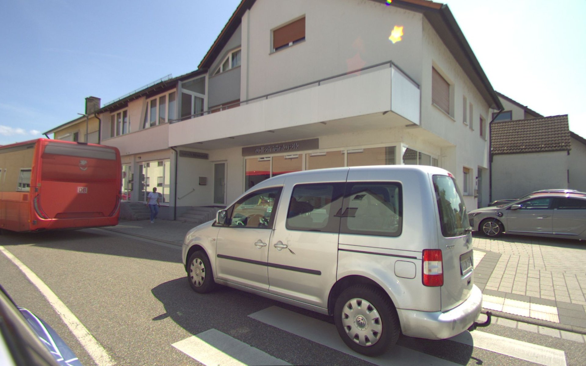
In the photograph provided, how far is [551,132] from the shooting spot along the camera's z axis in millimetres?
18319

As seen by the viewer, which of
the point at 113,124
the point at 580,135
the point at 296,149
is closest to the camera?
the point at 296,149

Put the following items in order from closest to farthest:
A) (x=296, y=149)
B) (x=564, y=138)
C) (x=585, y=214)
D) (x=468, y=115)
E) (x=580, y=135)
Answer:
(x=585, y=214), (x=296, y=149), (x=468, y=115), (x=564, y=138), (x=580, y=135)

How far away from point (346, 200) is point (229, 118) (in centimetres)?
816

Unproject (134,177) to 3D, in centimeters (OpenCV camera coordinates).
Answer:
(-899, -25, 1780)

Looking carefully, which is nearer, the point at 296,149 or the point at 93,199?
the point at 93,199

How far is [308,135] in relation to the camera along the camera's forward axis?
11.4 metres

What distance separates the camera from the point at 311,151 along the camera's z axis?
11993 millimetres

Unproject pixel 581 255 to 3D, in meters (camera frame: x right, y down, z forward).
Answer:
(7.09, 1.74, 7.37)

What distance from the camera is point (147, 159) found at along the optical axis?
16848 mm

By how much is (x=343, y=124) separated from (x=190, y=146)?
818cm

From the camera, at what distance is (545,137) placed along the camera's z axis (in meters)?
18.1

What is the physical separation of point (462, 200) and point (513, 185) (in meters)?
19.7

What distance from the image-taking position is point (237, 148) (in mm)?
14788

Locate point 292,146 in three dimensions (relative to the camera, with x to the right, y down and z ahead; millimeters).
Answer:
(158, -1398, 12335)

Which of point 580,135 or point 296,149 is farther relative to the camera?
point 580,135

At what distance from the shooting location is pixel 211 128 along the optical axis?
12373 mm

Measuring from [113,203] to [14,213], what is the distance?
2.56 meters

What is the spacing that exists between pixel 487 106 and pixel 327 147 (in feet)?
43.7

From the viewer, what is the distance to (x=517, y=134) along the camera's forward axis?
19.4m

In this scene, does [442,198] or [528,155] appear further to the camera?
[528,155]

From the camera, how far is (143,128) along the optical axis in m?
17.8

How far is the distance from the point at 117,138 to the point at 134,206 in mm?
6318
